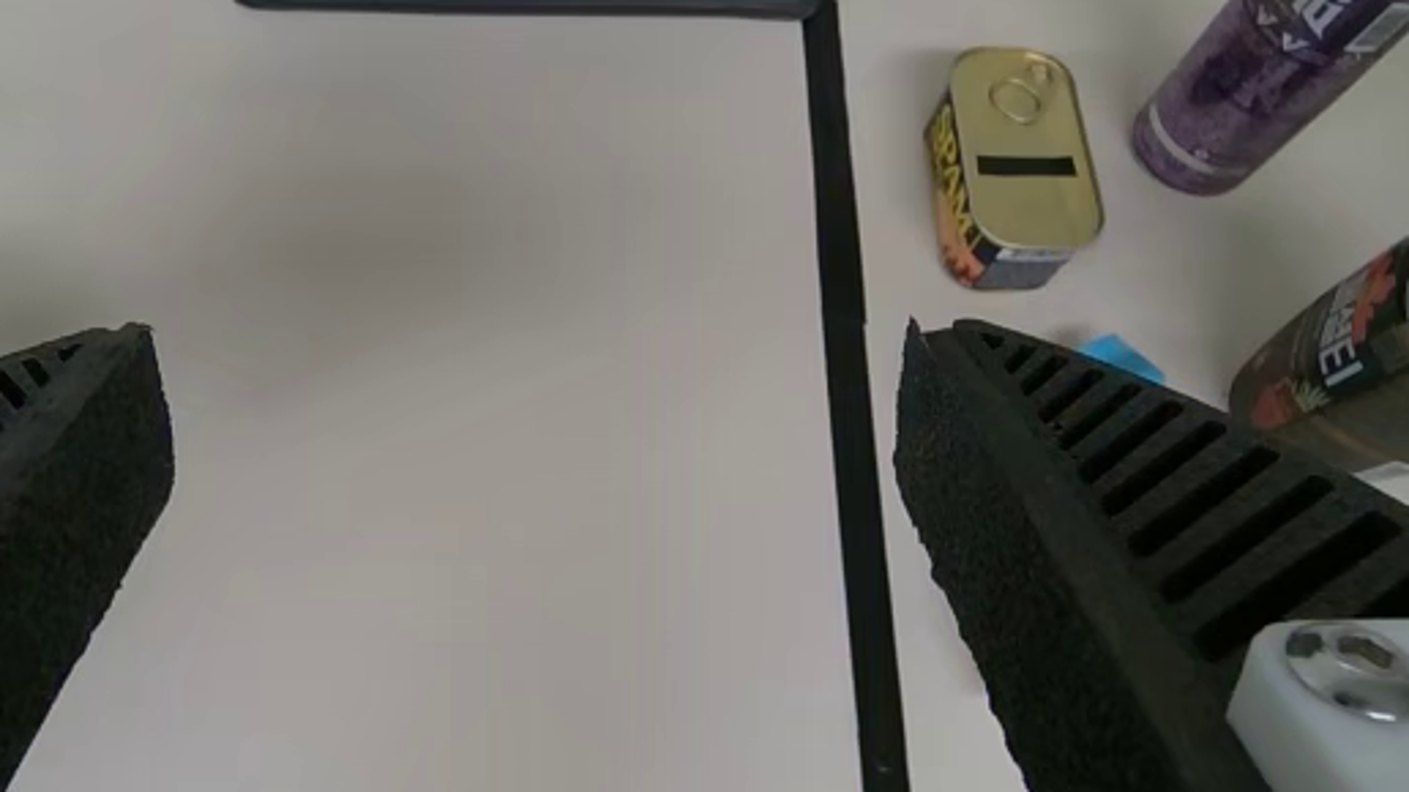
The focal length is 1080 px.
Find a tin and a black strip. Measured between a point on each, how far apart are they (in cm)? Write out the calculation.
Tin: pixel (1019, 192), depth ≈ 45.1 cm
Black strip: pixel (831, 135), depth ≈ 51.6 cm
Offset across the image ≈ 7.4 cm
Depth offset = 51.6 - 45.1 = 6.5 cm
Straight-line distance = √(offset across the image² + depth offset²) = √(7.4² + 6.5²) = 9.8 cm
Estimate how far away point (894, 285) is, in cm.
48.3
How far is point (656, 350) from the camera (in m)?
0.467
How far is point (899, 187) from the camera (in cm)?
50.5
